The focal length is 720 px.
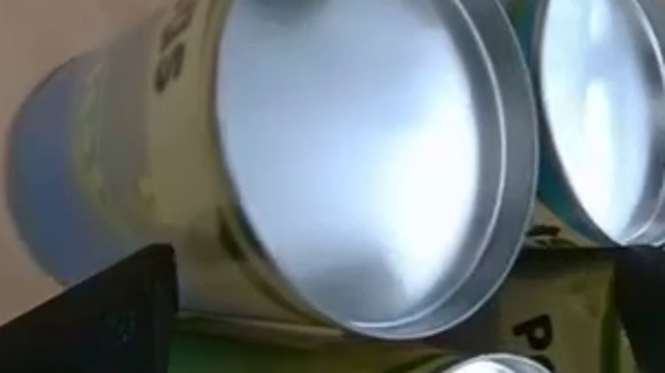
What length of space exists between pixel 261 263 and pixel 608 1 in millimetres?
114

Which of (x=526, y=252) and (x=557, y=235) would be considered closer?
(x=557, y=235)

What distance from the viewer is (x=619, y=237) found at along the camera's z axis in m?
0.151

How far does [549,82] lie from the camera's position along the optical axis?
143mm

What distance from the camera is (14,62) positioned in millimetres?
165

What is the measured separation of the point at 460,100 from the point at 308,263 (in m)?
0.045

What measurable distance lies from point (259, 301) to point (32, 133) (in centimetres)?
8.0

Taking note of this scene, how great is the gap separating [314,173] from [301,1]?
0.026 m

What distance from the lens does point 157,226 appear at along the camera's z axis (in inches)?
4.28

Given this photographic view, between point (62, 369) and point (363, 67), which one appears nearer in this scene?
point (62, 369)

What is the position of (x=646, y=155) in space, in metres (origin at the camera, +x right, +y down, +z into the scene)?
(0.074, -0.007, 0.167)

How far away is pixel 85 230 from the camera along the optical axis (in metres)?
0.134

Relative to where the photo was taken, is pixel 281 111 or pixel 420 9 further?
pixel 420 9

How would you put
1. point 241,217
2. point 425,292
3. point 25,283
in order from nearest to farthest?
point 241,217, point 425,292, point 25,283

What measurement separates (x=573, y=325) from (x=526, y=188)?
0.042 meters

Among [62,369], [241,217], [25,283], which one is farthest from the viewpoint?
[25,283]

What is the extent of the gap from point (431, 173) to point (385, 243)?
0.65 inches

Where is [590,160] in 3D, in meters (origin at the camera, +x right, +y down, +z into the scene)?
(0.055, -0.006, 0.151)

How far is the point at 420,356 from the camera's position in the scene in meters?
0.124

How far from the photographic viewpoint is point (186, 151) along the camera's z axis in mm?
97

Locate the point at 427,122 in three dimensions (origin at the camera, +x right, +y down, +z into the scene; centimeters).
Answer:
(1.6, -1.1, 12.0)

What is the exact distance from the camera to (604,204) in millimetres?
151

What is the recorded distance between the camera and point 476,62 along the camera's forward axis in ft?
0.424
